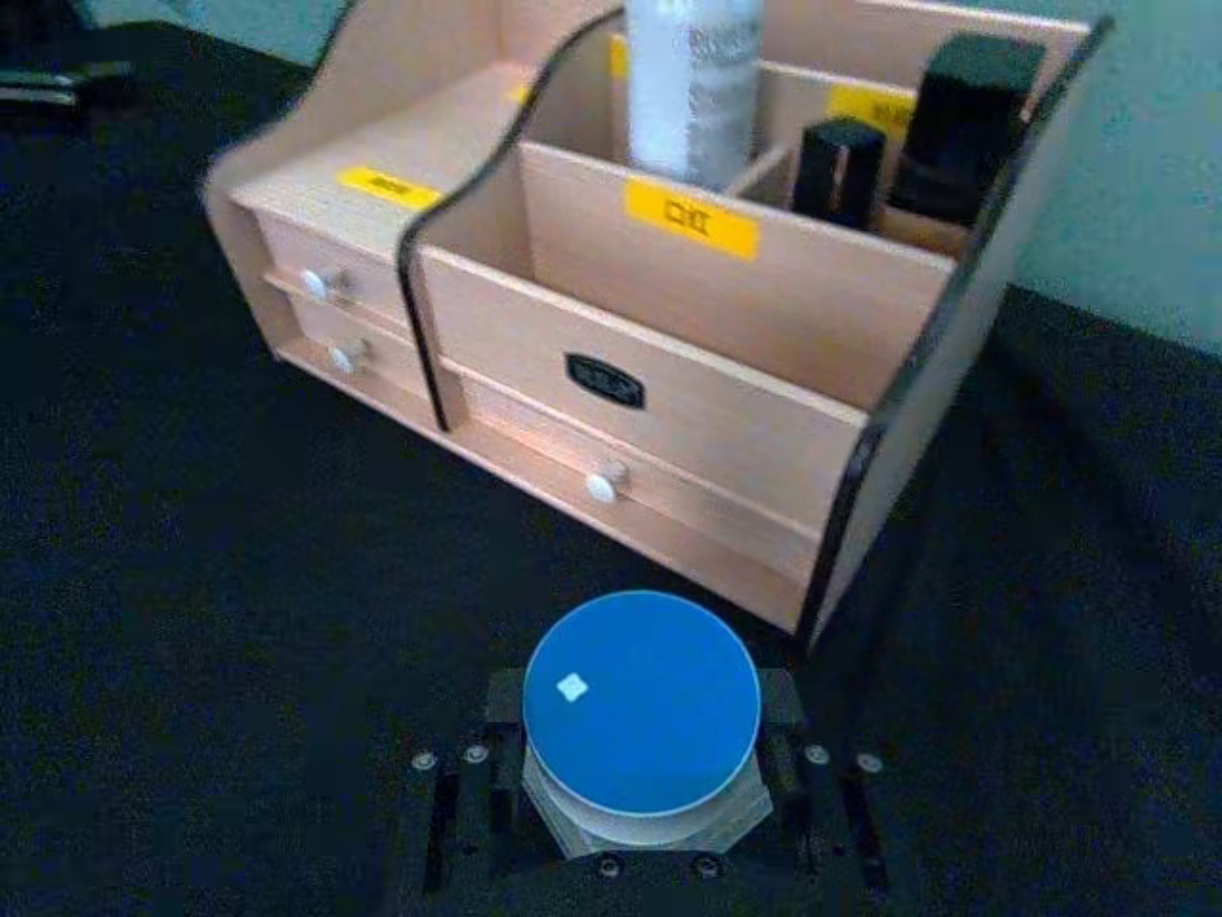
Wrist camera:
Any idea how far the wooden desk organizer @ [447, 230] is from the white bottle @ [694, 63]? about 9.8 cm
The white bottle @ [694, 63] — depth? about 23.1 cm
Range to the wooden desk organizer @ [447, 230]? about 26.1 cm
